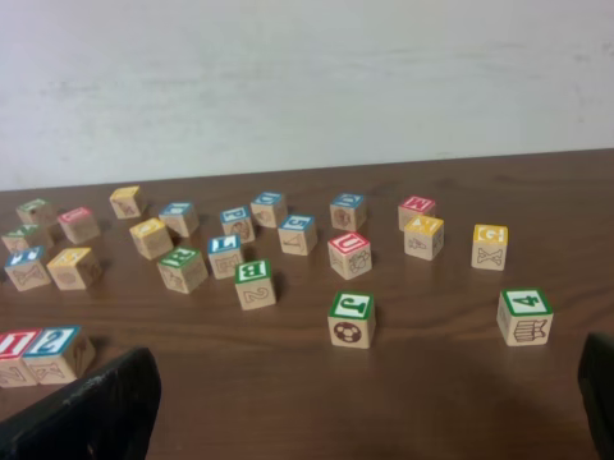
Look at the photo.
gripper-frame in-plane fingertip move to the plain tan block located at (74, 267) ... 0.275 meters to the left / 0.128 meters down.
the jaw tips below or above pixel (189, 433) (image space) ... Above.
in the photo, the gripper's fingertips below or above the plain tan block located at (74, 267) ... Below.
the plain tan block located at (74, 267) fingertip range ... 0.406 meters.
